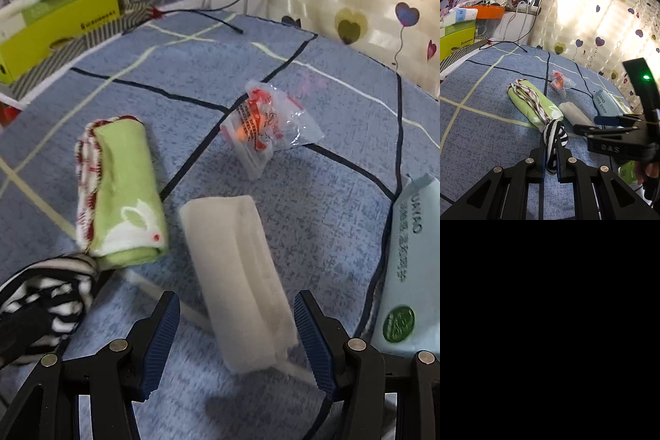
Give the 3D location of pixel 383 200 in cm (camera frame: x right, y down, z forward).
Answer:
(13.3, -1.8, 17.1)

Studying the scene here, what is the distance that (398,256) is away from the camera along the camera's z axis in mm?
135

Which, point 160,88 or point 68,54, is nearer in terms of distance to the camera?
point 160,88

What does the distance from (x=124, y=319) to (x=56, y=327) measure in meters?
0.048

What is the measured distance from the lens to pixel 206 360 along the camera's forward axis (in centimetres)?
12.5

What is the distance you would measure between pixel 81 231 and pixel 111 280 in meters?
0.038

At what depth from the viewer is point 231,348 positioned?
120mm

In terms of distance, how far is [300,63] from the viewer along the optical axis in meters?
0.269

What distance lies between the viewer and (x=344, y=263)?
15.0cm

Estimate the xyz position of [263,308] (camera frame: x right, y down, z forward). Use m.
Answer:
(0.022, 0.047, 0.124)

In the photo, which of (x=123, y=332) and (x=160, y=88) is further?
(x=160, y=88)

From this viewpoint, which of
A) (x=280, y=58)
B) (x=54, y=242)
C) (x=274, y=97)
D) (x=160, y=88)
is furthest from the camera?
(x=280, y=58)

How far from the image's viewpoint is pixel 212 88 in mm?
230

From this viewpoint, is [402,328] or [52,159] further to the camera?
[52,159]

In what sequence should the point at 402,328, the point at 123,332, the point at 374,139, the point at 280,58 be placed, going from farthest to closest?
the point at 280,58, the point at 374,139, the point at 123,332, the point at 402,328

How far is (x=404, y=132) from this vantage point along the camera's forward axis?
222 millimetres

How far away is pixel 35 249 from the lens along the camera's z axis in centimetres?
15.3

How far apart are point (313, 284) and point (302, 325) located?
0.052 metres

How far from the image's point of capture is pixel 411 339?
0.093 m

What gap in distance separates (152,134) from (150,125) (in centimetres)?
1.2

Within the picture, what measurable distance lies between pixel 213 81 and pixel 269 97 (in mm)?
89

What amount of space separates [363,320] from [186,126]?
0.203 metres

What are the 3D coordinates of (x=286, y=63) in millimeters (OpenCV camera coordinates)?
(82, -204, 267)
